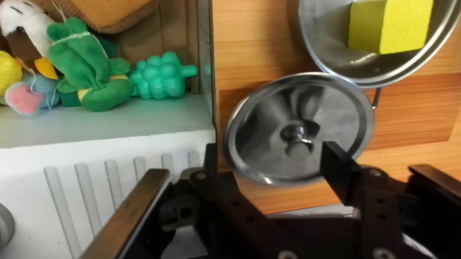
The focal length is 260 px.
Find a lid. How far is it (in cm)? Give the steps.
Position in the image: (309, 109)
Edges: (230, 164), (363, 94)
Span in pixels = √((363 - 230)² + (164 - 94)²) = 150 px
Physical span ≈ 10.1 cm
Distance from the camera = focal length · physical span / span in pixels = 260 · 10.1 / 150 = 17.5 cm
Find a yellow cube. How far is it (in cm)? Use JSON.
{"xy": [389, 22], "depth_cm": 14.2}
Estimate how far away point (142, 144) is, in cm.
17.8
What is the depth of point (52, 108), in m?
0.223
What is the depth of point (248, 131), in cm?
18.0
